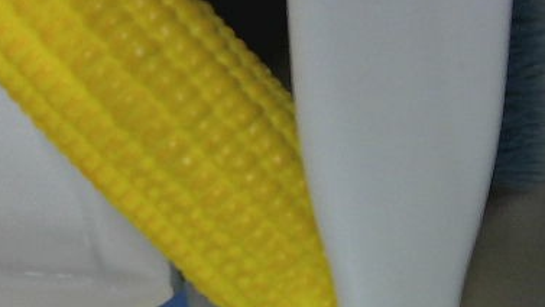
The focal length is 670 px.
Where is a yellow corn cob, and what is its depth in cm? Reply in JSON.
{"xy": [133, 131], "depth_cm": 14.2}
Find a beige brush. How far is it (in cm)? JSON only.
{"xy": [401, 73], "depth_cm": 11.8}
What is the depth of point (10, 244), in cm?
22.0
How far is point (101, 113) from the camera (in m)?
0.14
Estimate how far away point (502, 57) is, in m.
0.12
